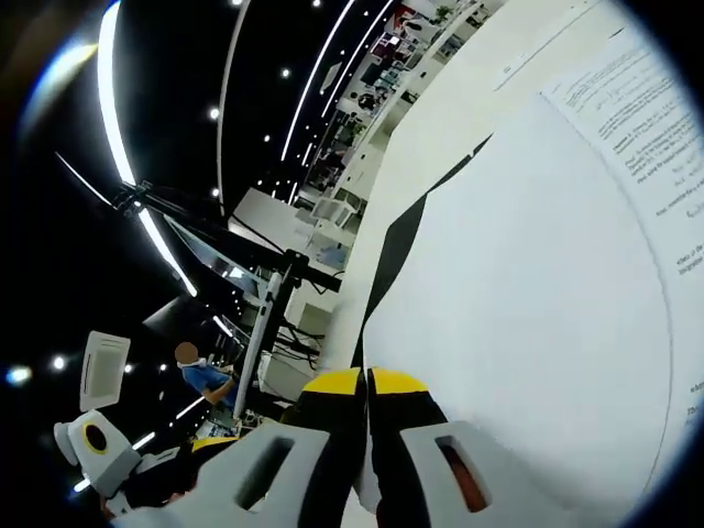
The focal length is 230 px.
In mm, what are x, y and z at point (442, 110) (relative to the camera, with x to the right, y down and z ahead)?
(164, -320, 368)

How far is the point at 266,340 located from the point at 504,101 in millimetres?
502

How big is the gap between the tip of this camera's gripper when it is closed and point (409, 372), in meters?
0.05

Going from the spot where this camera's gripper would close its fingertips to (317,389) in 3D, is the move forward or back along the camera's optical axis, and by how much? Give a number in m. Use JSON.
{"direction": "back", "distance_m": 0.043}

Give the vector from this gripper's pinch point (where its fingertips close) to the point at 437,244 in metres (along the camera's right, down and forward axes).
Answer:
(0.066, -0.084, 0.081)

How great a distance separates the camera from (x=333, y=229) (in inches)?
133.48

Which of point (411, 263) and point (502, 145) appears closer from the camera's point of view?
point (502, 145)

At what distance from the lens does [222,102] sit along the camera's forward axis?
1905 mm

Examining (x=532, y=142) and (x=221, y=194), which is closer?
(x=532, y=142)

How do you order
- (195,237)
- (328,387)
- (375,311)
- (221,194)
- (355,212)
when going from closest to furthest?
(328,387) < (375,311) < (195,237) < (355,212) < (221,194)

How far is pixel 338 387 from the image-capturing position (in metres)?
0.09

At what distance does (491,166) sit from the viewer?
0.537ft

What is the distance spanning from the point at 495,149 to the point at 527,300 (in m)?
0.15

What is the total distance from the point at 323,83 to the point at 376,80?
4.378 ft

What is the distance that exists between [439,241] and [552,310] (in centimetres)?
13.7

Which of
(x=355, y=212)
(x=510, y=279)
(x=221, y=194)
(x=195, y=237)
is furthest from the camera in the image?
(x=221, y=194)

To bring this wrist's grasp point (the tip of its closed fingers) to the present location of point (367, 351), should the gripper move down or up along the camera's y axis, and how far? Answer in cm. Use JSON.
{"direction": "down", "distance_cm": 2.8}

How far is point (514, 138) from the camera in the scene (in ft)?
0.46

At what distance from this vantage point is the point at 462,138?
24.4 cm

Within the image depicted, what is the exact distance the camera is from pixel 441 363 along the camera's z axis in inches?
5.30

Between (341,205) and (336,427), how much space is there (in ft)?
10.32

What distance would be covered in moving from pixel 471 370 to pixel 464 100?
391 mm

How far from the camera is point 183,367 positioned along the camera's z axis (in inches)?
53.01

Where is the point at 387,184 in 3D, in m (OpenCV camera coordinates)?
(0.061, -0.196, 0.507)

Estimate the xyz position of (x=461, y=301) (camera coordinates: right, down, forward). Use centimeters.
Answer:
(6.7, 2.2, 14.4)

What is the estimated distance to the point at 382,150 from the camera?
219.3cm
